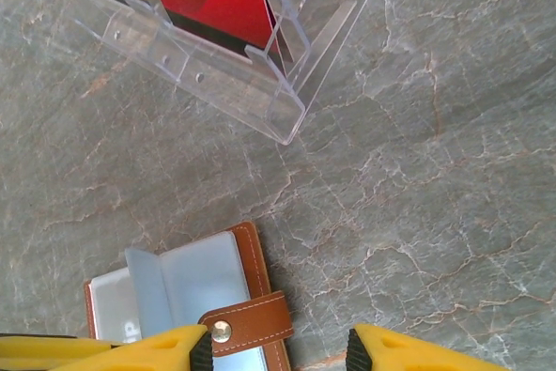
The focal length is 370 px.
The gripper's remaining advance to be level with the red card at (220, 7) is 12.0 cm.
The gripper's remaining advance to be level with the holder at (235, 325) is 6.0 cm.
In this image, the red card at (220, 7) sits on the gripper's left.
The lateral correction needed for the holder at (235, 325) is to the left.
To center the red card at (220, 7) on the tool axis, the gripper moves 2.7 cm left and 8.0 cm up.
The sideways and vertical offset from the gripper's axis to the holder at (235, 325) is 2.0 cm left and 5.3 cm down.
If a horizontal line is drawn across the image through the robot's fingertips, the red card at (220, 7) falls above it.
